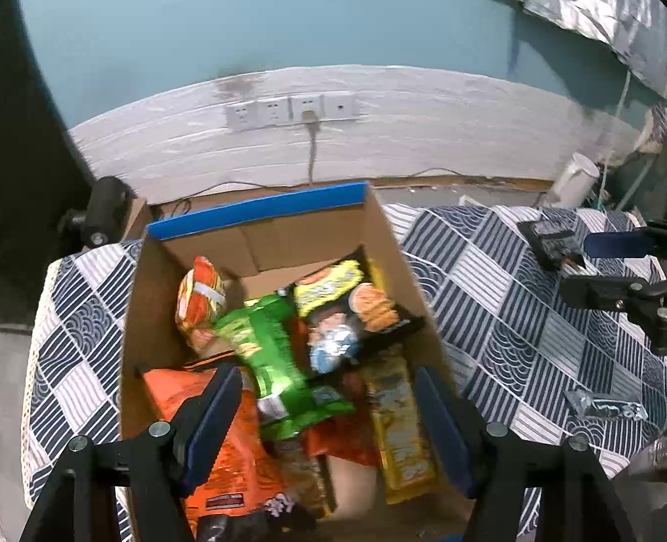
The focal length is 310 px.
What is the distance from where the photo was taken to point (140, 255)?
9.55 inches

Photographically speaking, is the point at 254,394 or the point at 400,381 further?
the point at 400,381

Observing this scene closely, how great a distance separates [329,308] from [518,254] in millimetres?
306

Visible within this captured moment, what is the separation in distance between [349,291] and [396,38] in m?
0.689

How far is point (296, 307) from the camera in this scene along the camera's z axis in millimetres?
244

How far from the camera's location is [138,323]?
0.717ft

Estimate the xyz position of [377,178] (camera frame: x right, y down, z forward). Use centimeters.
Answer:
(14.1, -30.1, 95.0)

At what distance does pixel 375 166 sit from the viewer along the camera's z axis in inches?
35.91

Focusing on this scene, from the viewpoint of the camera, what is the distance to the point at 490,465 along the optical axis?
2.32 inches

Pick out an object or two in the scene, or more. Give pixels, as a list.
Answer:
- white-painted brick band [428,132]

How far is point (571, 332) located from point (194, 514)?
459 millimetres

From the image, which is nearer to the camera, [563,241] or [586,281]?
[586,281]

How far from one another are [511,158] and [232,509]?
115.9 centimetres

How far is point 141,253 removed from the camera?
0.246m

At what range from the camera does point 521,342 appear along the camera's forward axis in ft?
1.001

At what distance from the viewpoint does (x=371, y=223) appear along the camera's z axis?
289mm

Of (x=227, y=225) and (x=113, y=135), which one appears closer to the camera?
(x=227, y=225)

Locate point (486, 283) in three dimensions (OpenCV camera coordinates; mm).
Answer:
(189, 13, 342)
